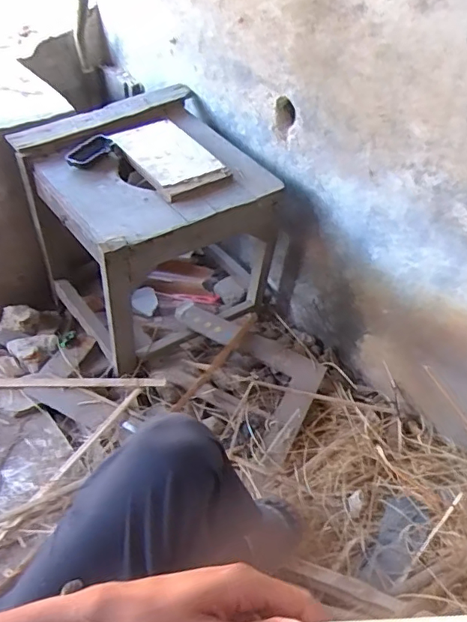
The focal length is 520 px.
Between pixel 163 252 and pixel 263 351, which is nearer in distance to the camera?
pixel 163 252

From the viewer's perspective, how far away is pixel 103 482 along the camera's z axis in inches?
20.61

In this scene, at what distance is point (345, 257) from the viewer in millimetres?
1136

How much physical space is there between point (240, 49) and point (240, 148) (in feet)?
0.698

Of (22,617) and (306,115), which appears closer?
(22,617)

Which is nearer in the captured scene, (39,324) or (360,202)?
(360,202)

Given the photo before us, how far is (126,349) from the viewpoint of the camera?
1.184m

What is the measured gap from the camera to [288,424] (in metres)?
1.135

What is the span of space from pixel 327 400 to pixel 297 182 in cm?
49.6

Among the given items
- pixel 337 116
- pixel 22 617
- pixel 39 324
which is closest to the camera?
pixel 22 617

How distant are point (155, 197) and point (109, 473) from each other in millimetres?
663

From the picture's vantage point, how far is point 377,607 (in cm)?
84.3

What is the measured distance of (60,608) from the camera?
368 millimetres

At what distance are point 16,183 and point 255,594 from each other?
3.573ft

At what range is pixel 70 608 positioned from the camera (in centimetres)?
36.4

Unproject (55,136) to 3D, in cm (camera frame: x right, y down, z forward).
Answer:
(-39.4, -38.6, 117.6)

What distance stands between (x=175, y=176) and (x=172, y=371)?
17.67 inches

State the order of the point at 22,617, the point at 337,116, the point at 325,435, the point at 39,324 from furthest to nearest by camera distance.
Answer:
the point at 39,324 > the point at 325,435 > the point at 337,116 > the point at 22,617

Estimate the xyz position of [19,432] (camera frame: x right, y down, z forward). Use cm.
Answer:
(-46.2, 26.2, 112.5)

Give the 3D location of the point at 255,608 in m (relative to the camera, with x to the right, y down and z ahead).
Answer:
(0.015, 0.205, 0.351)

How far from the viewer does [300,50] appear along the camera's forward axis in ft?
3.231

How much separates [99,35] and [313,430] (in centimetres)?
128.2

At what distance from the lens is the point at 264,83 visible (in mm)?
1091
